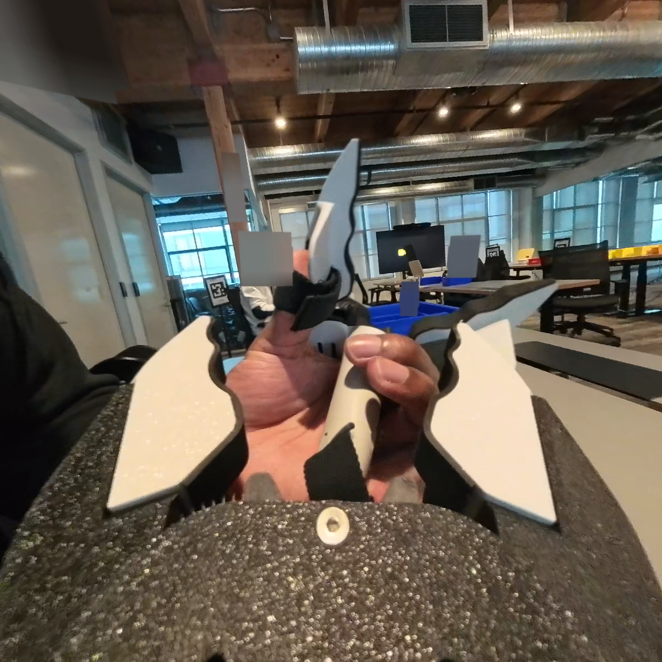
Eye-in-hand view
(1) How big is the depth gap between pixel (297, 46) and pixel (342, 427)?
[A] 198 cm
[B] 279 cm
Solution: [A] 198 cm
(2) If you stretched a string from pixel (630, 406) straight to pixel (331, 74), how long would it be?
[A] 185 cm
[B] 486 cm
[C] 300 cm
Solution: [C] 300 cm
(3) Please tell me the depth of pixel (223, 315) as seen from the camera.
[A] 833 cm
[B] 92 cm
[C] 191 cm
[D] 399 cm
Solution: [D] 399 cm
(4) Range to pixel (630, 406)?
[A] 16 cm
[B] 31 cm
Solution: [B] 31 cm
